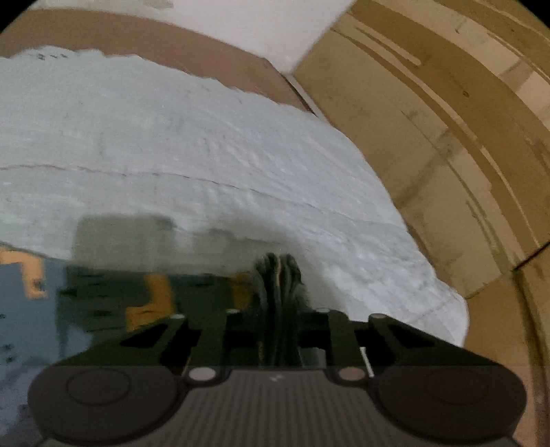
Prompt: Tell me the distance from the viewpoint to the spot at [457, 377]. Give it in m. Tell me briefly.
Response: Its depth is about 0.048 m.

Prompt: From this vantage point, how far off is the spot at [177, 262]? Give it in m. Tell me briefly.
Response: It's about 0.206 m away.

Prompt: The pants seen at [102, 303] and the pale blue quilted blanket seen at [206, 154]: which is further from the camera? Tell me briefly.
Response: Looks like the pale blue quilted blanket.

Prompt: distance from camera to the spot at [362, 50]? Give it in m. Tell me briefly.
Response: It's 0.853 m away.

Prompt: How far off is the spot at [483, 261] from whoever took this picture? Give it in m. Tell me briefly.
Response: About 0.546 m from the camera.

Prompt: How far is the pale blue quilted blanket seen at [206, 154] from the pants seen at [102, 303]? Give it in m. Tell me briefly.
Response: approx 0.221 m

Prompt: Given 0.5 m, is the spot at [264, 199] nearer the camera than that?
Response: Yes

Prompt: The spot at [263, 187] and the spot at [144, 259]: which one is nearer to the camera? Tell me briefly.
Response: The spot at [144, 259] is the nearer one.

